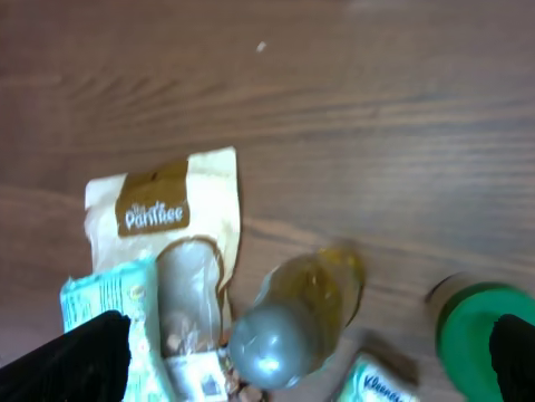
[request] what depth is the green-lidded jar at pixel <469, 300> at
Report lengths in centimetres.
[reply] approximately 19.3 centimetres
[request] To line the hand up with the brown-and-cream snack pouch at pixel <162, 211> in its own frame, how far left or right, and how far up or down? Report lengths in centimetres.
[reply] 13.7 centimetres left, 6.8 centimetres down
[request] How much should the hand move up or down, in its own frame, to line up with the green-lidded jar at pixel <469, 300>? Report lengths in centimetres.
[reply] 5.8 centimetres down
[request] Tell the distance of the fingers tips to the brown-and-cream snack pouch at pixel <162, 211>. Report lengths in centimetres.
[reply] approximately 25.6 centimetres
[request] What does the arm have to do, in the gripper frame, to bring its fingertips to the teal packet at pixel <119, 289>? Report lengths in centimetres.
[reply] 14.9 centimetres left, 10.1 centimetres down, 14.2 centimetres forward
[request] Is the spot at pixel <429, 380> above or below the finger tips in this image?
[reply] below
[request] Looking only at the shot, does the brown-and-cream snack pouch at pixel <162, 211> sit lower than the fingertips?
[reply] no
